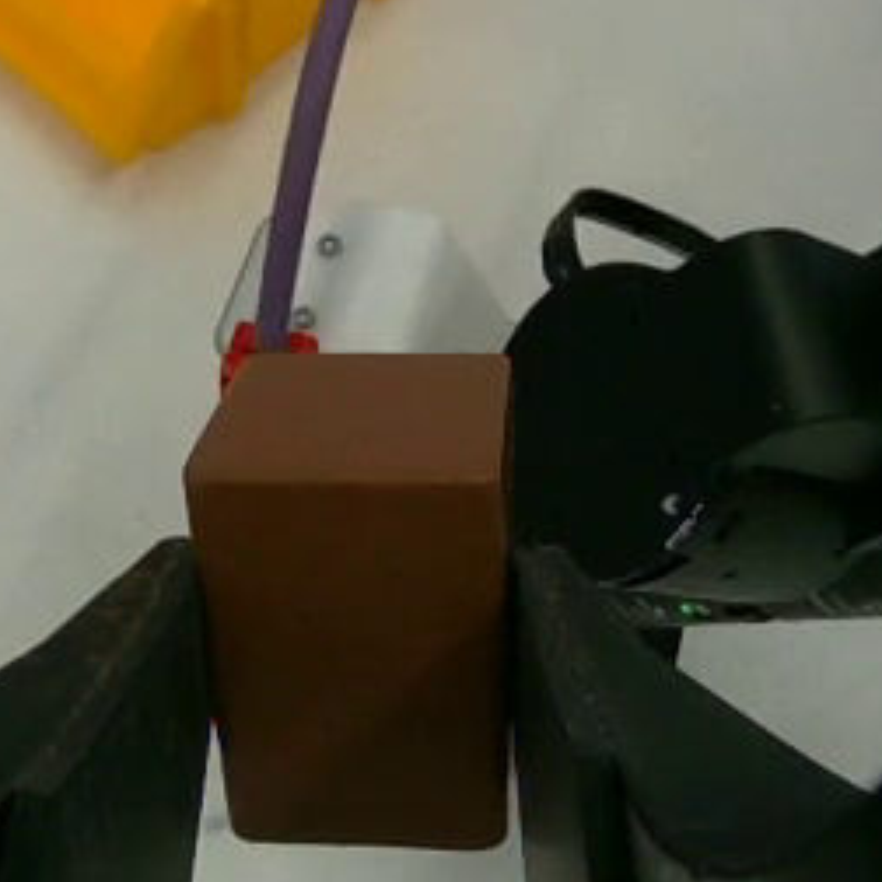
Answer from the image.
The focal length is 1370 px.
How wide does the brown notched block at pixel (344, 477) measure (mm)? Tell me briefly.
Just about 29 millimeters.
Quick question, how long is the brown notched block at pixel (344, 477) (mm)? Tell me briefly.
Approximately 51 millimeters.
